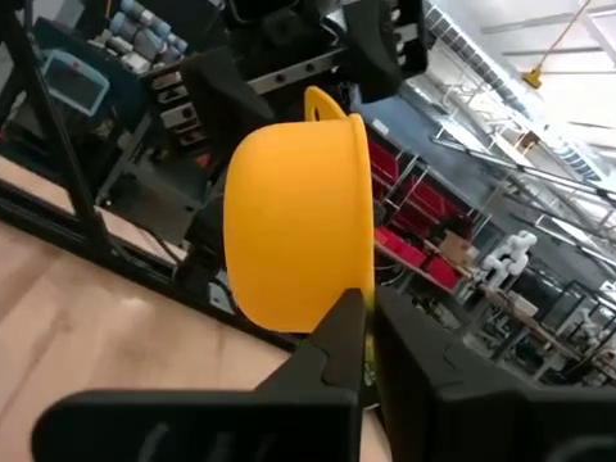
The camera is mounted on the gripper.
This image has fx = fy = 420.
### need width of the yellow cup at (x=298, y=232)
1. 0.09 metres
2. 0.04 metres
2

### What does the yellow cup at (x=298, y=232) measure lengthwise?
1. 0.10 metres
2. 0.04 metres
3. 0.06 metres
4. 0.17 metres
3

